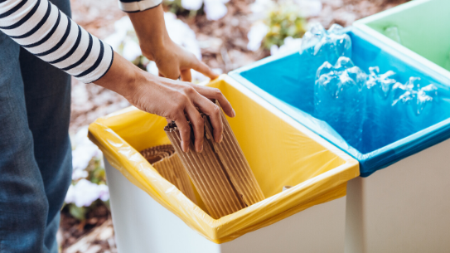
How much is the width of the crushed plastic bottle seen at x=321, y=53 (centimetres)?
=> 6.5 centimetres
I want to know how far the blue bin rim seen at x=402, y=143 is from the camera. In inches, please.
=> 51.0 inches
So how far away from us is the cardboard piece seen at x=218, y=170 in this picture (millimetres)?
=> 1312 millimetres
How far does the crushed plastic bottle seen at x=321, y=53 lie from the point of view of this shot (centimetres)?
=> 153.0 centimetres
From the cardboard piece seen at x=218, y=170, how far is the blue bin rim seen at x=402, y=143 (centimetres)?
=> 26.5 centimetres
